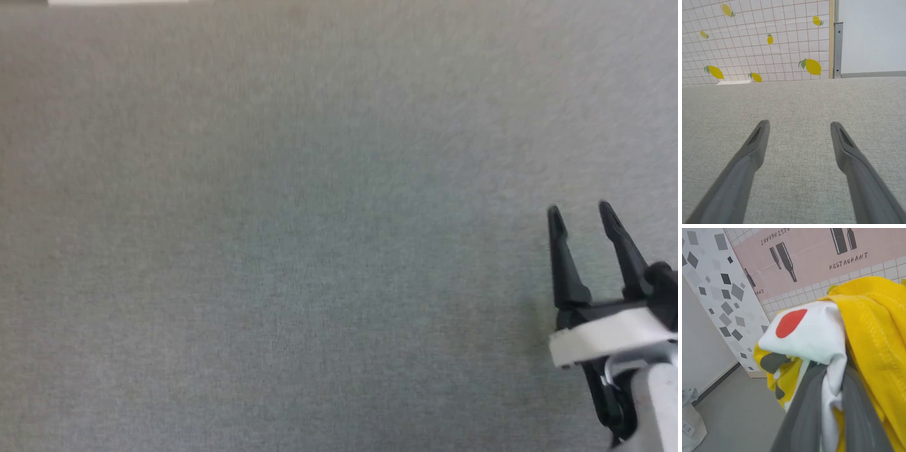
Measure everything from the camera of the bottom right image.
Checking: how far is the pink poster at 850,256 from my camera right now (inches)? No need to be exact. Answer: The depth is 23in.
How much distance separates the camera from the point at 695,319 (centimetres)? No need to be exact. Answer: Roughly 154cm.
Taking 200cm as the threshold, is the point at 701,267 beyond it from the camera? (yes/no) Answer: no
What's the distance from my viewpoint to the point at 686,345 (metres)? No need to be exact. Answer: The camera is 1.47m from the point at 686,345.
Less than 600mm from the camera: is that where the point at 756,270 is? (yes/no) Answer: no
